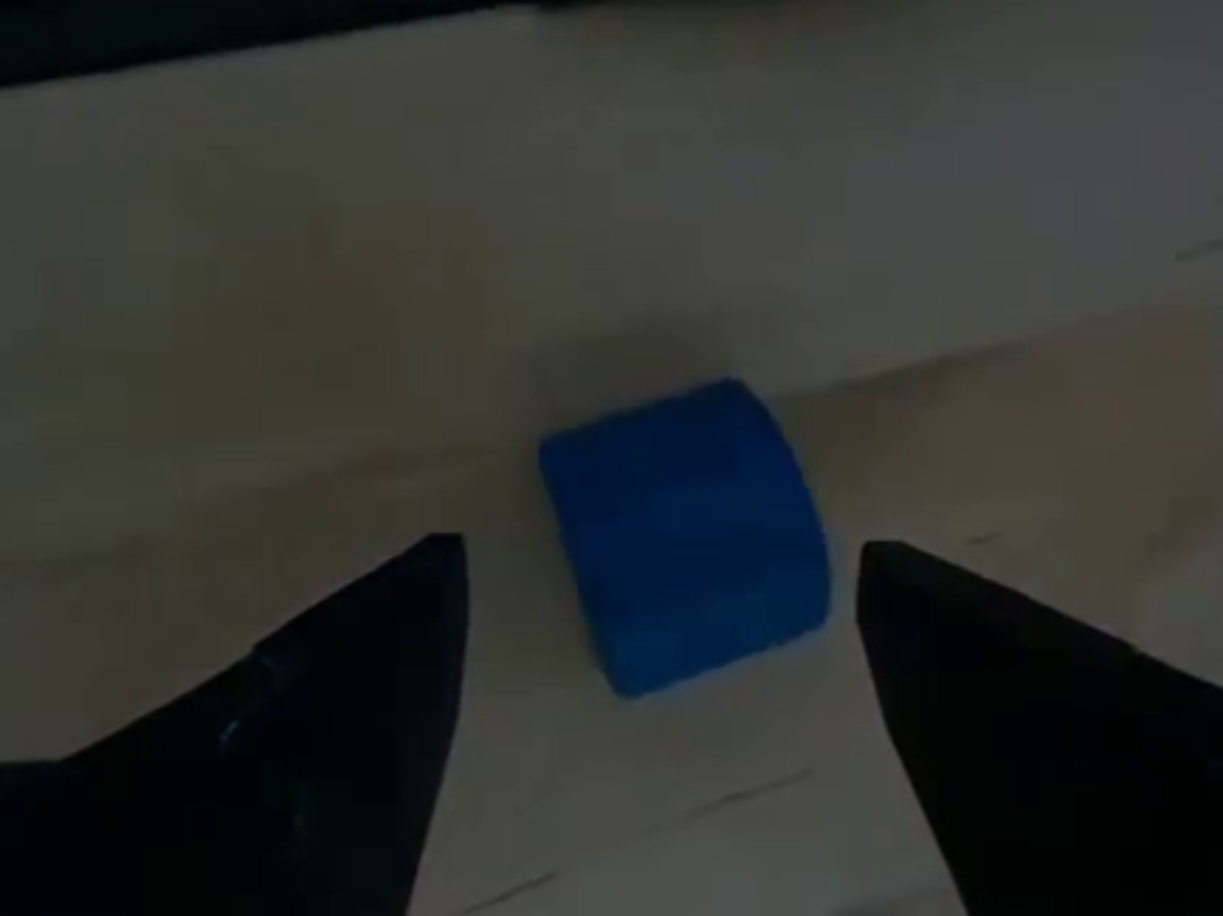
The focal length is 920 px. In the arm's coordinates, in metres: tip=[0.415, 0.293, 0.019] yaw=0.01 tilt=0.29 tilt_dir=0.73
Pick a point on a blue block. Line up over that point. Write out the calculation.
Blue block: at (674, 477)
Going straight down, the gripper lands at: (654, 548)
Error right in the picture ~ 0.004 m
Error up in the picture ~ 0.008 m
Picture right, in the arm's axes = (cos(yaw), sin(yaw)) = (cos(0.01), sin(0.01)) = (1.000, 0.010)
Picture up, in the arm's axes = (-sin(yaw), cos(yaw)) = (-0.010, 1.000)
Move = error right * picture right + error up * picture up = 0.004 * (1.000, 0.010) + 0.008 * (-0.010, 1.000) = (0.004, 0.008) m
Target = tip + move = (0.415, 0.293) + (0.004, 0.008) = (0.419, 0.301) m
Length of the move = sqrt(0.004**2 + 0.008**2) = 0.009 m
Lined up before moving (within 0.02 m)? 0.009 < 0.02, so yes
